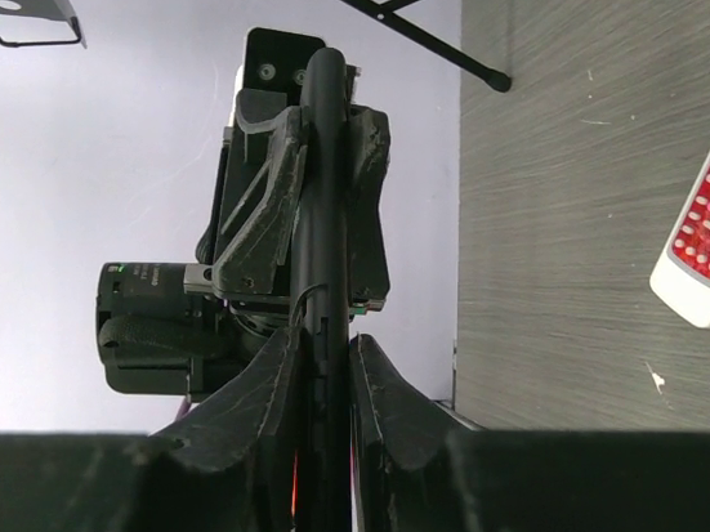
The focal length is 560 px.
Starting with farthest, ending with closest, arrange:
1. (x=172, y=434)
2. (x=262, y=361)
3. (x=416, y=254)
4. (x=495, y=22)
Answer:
(x=416, y=254)
(x=495, y=22)
(x=262, y=361)
(x=172, y=434)

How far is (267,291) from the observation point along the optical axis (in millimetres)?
199

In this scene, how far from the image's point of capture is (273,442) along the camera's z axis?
0.264 ft

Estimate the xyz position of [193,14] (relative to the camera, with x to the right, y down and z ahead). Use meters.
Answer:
(-0.197, -0.305, 0.677)

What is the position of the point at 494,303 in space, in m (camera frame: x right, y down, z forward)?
(0.148, 0.041, 0.603)

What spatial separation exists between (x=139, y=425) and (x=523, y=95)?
0.57m

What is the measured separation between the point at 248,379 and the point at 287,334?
0.114 feet

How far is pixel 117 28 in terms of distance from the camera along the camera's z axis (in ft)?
2.15

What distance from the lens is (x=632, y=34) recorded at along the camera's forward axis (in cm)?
41.7

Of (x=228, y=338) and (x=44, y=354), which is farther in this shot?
(x=44, y=354)

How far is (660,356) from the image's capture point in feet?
1.25

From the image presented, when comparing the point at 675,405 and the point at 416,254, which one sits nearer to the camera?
the point at 675,405

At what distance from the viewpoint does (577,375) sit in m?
0.47

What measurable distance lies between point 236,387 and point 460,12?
706mm

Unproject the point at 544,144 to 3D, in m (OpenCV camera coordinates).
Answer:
(0.173, -0.111, 0.519)

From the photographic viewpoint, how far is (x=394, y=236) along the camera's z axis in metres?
0.74

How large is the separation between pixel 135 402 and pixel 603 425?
51.5cm

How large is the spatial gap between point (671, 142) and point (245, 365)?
31.3cm

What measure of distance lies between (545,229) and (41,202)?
0.56m

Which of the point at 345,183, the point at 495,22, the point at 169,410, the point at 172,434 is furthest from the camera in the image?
the point at 169,410

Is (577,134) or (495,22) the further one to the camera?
(495,22)

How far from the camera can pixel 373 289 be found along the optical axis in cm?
20.4

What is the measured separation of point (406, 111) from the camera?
74.0 cm
